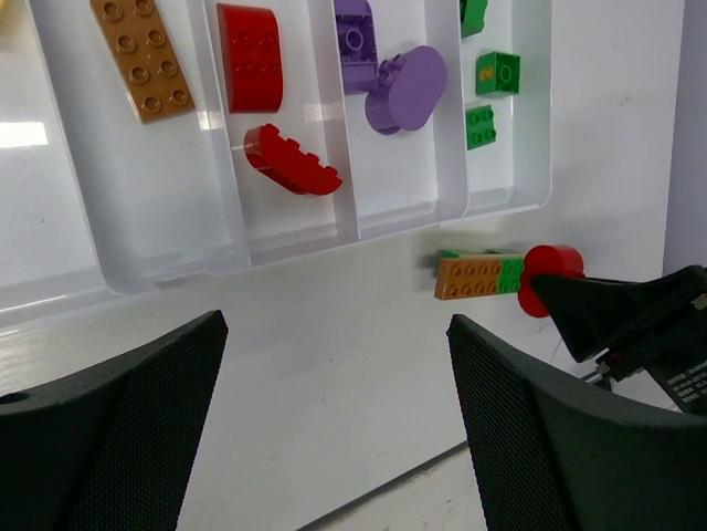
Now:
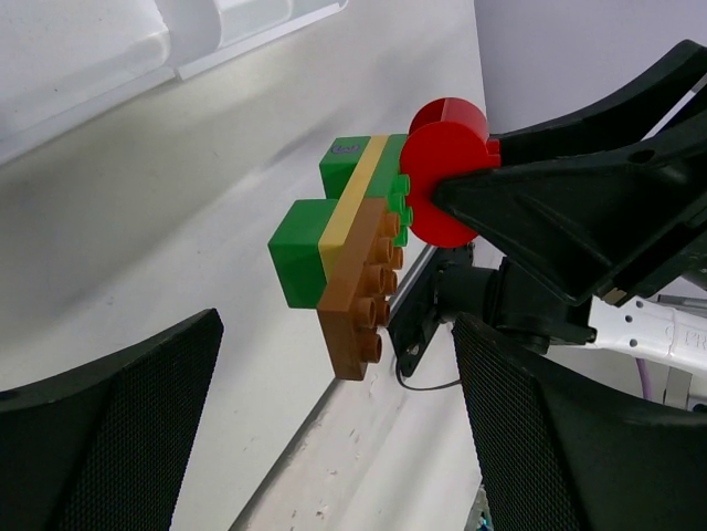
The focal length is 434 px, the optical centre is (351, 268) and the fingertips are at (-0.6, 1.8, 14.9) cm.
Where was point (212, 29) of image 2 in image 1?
[462, 206]
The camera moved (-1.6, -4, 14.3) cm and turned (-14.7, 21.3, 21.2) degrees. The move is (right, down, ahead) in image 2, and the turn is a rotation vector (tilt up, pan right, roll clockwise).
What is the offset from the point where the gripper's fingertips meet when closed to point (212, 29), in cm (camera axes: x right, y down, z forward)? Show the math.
Match in image 1: (462, 206)
Lens distortion: small
Corrected for the turn = (462, 206) rotated by (14.7, -21.3, -21.2) degrees = (249, 80)
Shift in y = 80 - 29 = 51 px
Pixels from centre = 80 - 268 = -188 px
Depth = (focal length * move down - pixels from centre * move ahead) / shift = (434 * (-4) - (-188) * 14.3) / 51 = (-1736 - (-2688.4)) / 51 = 952.4 / 51 = 18.7 cm
Right of the camera ~ -6.0 cm
Down from the camera ~ -10.5 cm
From the fingertips = (right, down, depth) - fingertips = (-6.0, -10.5, 18.7) - (-0.6, 1.8, 14.9) = (-5.4, -12.3, 3.8) cm
If I closed now, would that point be between the fingertips? no
